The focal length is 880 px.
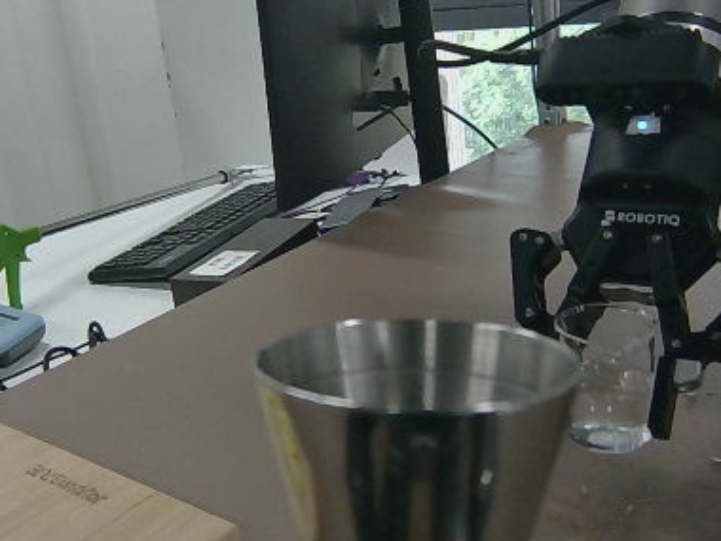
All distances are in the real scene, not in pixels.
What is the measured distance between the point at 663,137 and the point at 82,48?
2.35 m

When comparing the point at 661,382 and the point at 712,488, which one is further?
the point at 712,488

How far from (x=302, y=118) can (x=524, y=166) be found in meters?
0.34

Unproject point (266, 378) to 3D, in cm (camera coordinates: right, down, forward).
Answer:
(-2.6, 2.9, 24.2)

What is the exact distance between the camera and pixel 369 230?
3.220 feet

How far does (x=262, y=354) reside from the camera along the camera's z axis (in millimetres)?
265

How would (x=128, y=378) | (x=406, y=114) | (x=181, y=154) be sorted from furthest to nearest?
(x=181, y=154), (x=406, y=114), (x=128, y=378)

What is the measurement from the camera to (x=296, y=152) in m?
0.98

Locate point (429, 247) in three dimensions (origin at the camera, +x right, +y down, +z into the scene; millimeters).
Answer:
(71, -24, 904)

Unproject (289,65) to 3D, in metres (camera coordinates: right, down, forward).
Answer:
(-0.077, -0.223, 0.947)

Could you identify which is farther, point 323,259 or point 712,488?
point 323,259

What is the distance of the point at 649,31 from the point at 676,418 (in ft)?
0.82

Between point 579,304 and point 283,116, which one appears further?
point 283,116

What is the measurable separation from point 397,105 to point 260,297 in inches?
19.25

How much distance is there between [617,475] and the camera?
502 mm

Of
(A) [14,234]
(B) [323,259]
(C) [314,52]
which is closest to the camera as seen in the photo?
(B) [323,259]

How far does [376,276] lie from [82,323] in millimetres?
431

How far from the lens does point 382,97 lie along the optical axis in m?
1.19

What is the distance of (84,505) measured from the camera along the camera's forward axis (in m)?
0.50

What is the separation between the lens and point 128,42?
2407mm

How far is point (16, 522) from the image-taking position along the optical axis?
0.49 m

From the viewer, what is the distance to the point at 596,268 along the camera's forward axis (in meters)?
0.45

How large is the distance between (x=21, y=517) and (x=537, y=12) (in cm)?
108.4
